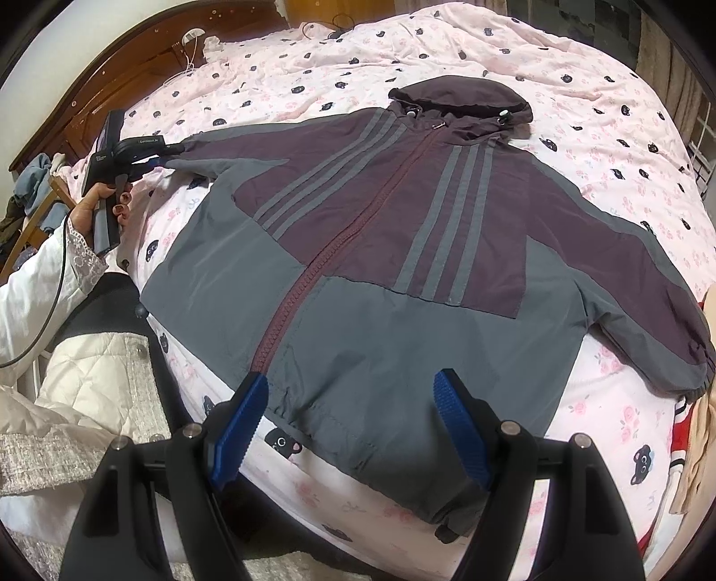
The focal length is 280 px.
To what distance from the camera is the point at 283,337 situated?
182mm

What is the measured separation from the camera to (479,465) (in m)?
0.068

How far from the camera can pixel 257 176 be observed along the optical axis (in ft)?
0.896

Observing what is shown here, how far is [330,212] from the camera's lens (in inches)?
9.22

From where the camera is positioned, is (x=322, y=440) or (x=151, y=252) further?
(x=151, y=252)

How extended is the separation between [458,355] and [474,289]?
0.160 feet

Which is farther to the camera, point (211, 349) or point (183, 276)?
point (183, 276)

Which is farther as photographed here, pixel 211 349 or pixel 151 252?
pixel 151 252

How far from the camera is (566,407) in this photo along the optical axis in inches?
5.44

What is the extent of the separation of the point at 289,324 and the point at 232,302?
58mm

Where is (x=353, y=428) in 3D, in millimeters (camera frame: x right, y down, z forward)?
(2, 79, 159)

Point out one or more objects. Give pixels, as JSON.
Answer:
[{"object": "wooden headboard", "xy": [112, 85]}]

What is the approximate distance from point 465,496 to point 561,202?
27.6 centimetres

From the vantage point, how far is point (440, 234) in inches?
8.16

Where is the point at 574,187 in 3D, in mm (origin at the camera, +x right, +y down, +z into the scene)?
(253, -129, 213)

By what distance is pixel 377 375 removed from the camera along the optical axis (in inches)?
6.54

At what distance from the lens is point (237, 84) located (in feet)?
2.252

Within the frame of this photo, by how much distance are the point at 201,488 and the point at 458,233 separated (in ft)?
0.737
